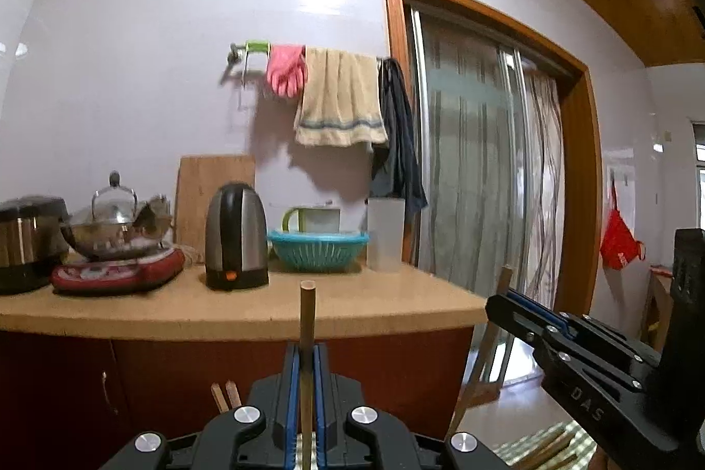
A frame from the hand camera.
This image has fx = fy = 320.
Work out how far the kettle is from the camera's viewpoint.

~639 mm.

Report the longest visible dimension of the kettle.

~226 mm.

